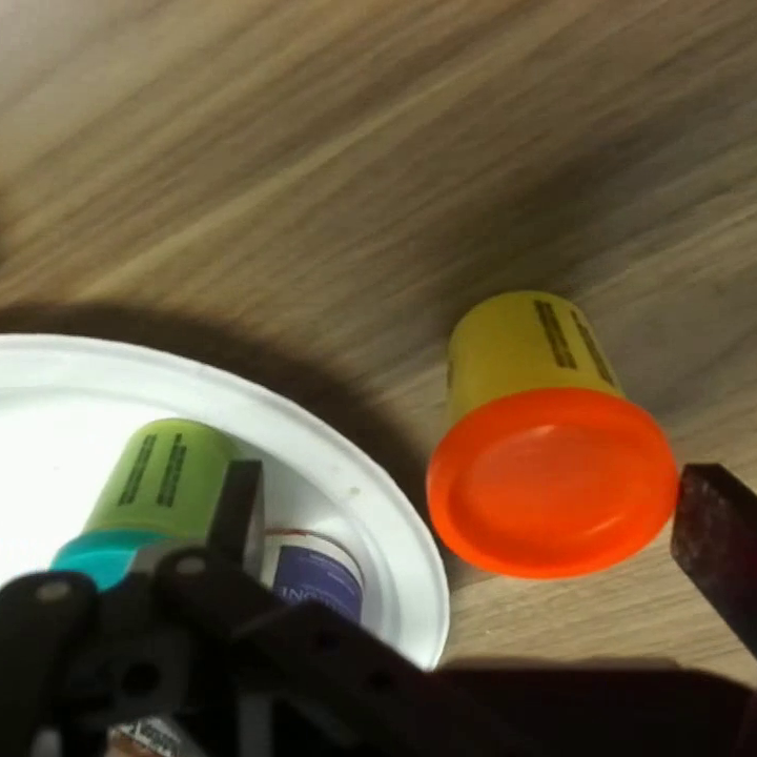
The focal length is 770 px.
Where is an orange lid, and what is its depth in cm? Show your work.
Location: (549, 484)
Opposite edges: (428, 489), (676, 476)
Size in the image = √((676 - 428)² + (489 - 476)²) = 248 px
Real size ≈ 5.0 cm
Distance = focal length · real size / size in the image = 770 · 5.0 / 248 = 15.5 cm
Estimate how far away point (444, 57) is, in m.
0.161
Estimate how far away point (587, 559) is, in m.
0.172
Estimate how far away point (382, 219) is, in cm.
18.4
